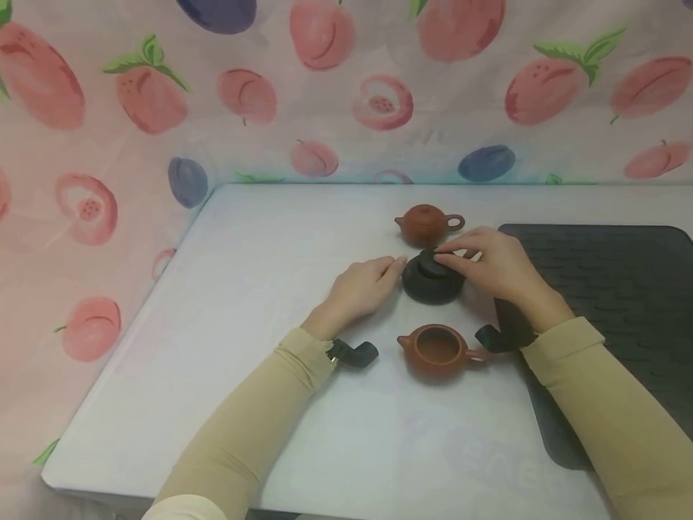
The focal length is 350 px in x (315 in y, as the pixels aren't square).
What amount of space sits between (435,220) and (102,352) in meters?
0.531

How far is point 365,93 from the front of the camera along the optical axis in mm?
540

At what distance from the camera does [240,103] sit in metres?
0.583

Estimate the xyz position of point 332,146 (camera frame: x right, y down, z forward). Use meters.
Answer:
(-0.025, -0.232, 0.640)

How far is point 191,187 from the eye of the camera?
68.3 cm

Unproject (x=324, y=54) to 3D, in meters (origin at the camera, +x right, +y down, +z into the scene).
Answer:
(-0.029, -0.311, 0.477)

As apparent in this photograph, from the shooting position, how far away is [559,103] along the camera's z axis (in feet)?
1.662

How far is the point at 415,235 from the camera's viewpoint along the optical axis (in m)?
0.578

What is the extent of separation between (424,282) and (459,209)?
0.697 ft

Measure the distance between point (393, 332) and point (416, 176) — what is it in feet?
1.207

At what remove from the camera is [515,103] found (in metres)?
0.515

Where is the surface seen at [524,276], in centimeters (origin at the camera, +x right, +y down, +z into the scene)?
(20.8, 2.1, 39.3)

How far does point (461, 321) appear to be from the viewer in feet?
1.589

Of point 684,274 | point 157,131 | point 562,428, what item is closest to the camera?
point 562,428

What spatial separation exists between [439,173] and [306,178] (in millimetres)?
271

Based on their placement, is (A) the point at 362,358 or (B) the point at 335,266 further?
(B) the point at 335,266

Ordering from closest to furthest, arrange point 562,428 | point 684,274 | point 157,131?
point 562,428 < point 684,274 < point 157,131

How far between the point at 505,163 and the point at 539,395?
449 mm

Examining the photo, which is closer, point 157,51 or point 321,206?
point 157,51

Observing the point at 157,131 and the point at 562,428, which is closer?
the point at 562,428

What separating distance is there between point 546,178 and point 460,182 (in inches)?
6.36

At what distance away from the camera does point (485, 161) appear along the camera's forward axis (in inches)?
24.65

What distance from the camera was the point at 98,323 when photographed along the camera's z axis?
48.6cm
